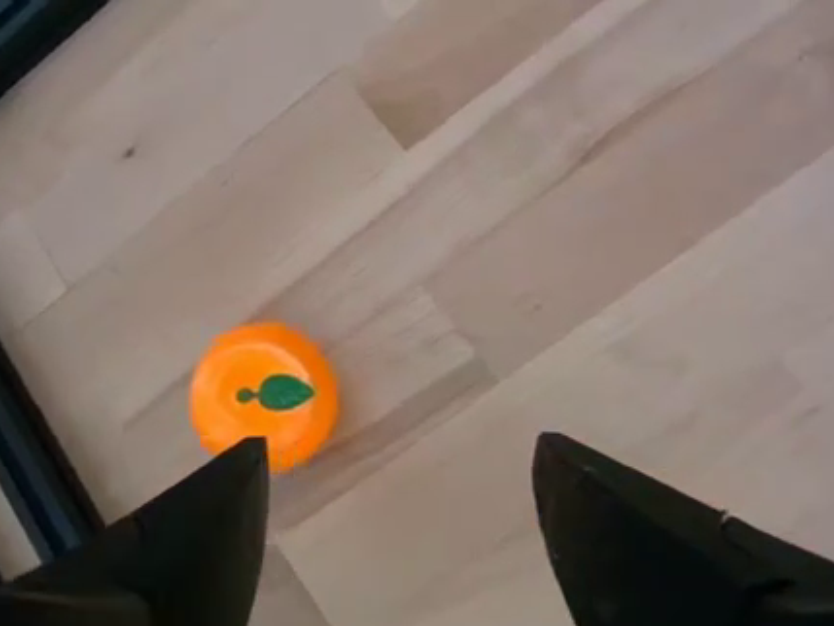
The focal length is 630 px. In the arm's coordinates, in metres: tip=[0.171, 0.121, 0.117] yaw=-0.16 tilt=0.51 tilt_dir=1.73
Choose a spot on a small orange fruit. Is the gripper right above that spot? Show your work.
Small orange fruit: at (263, 395)
Where the gripper would land: (418, 454)
Gap right in the image ≈ -0.046 m
Gap up in the image ≈ 0.019 m
Image right, in the arm's axes = (cos(yaw), sin(yaw)) = (cos(-0.16), sin(-0.16)) = (0.987, -0.159)
Image up, in the arm's axes = (-sin(yaw), cos(yaw)) = (0.159, 0.987)
Move = gap right × image right + gap up × image up = -0.046 × (0.987, -0.159) + 0.019 × (0.159, 0.987) = (-0.042, 0.026) m
New position = tip + move = (0.171, 0.121) + (-0.042, 0.026) = (0.129, 0.147) m
Length of the move = √((-0.042)² + 0.026²) = 0.049 m
Lined up (within 0.02 m)? 0.049 ≥ 0.02, so no
